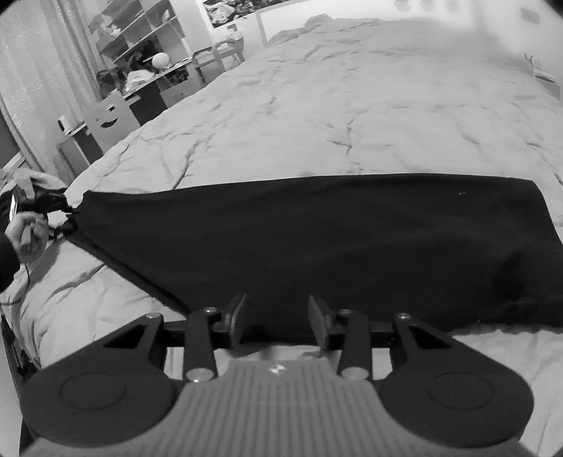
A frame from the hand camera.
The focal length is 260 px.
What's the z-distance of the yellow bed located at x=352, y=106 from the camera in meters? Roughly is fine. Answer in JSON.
{"value_m": 0.53}
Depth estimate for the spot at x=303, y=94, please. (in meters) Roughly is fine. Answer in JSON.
{"value_m": 0.69}
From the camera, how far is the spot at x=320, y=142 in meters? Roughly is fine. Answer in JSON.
{"value_m": 0.44}
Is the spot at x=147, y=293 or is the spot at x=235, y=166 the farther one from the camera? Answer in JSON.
{"value": "spot at x=235, y=166"}
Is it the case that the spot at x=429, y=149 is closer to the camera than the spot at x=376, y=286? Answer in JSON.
{"value": false}
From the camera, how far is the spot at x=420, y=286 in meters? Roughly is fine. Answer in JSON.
{"value_m": 0.19}
